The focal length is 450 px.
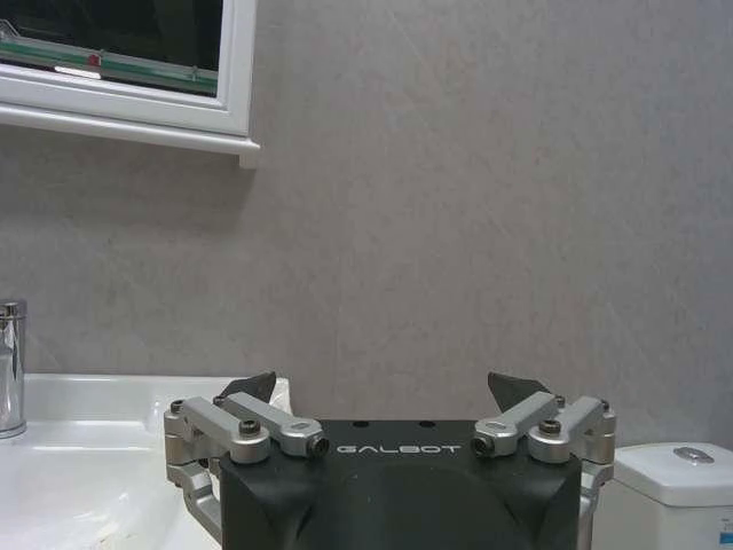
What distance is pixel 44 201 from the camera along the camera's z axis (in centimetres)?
70.0

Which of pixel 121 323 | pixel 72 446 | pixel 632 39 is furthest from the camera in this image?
pixel 632 39

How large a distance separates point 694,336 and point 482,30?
0.859 metres

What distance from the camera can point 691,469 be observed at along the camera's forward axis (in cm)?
87.1

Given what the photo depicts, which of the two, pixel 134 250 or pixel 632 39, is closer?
pixel 134 250

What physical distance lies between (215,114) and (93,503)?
56.5 centimetres

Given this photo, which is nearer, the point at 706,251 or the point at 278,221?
the point at 278,221

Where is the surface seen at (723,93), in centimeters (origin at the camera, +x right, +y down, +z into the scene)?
(88.7, -45.2, 106.9)

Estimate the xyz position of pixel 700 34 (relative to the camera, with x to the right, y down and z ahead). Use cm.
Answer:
(81.7, -58.4, 105.2)

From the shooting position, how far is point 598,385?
983 mm

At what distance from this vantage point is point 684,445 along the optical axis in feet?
3.261

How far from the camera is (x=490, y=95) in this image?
908 mm

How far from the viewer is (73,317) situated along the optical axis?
71.6cm

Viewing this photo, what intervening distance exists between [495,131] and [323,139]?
36.1 centimetres

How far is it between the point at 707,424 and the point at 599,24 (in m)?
0.969

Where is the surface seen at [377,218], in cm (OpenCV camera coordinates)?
(3.6, -11.5, 84.6)

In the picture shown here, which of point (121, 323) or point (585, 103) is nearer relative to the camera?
point (121, 323)

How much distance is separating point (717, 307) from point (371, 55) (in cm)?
100.6

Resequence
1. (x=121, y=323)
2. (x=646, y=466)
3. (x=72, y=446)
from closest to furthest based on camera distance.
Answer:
(x=72, y=446)
(x=121, y=323)
(x=646, y=466)

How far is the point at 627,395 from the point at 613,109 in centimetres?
64.8

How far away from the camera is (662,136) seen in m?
1.024

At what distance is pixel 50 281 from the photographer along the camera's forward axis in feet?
2.317

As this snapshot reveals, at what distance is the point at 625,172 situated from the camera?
997 millimetres
